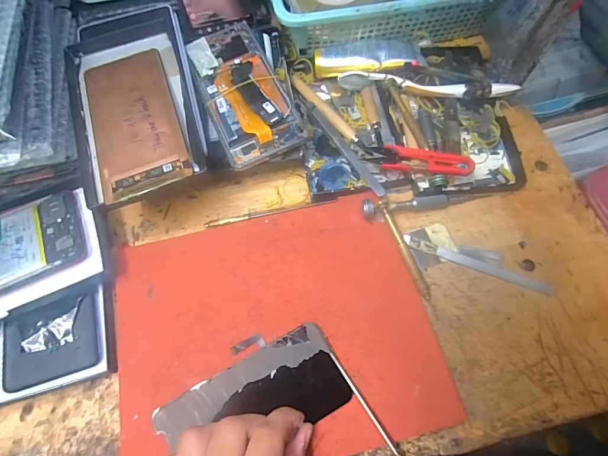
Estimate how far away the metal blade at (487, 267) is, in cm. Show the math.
Edge pixels: (403, 238), (552, 290)
Actual size across the view ~ 14.0 cm
Size in the image = sqrt((552 - 403)**2 + (290 - 238)**2) = 158 px
Focal length ~ 340 px
Distance from the camera = focal length * actual size / size in the image = 340 * 14.0 / 158 = 30.1 cm
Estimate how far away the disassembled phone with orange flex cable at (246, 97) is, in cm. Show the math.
Edge pixels: (218, 31), (271, 158)
Actual size across the view ~ 13.4 cm
Size in the image = sqrt((271 - 218)**2 + (158 - 31)**2) = 138 px
Distance from the camera = focal length * actual size / size in the image = 340 * 13.4 / 138 = 33.0 cm
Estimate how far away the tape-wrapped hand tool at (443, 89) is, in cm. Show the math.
Edge pixels: (337, 79), (514, 93)
Actual size across the view ~ 18.6 cm
Size in the image = sqrt((514 - 337)**2 + (93 - 79)**2) = 178 px
Distance from the camera = focal length * actual size / size in the image = 340 * 18.6 / 178 = 35.5 cm
